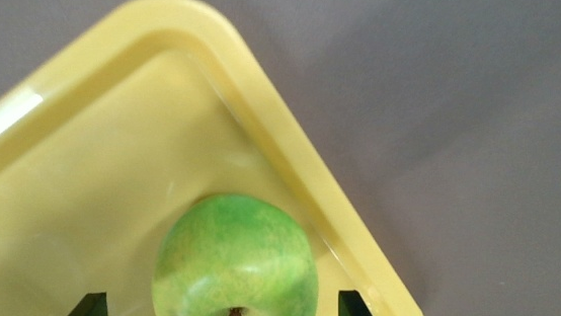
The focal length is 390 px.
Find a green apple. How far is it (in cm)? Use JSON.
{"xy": [234, 279], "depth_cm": 16.1}
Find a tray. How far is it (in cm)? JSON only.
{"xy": [55, 195], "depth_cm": 20.9}
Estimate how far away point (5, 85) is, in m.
0.193
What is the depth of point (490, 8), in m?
0.206
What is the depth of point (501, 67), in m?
0.218
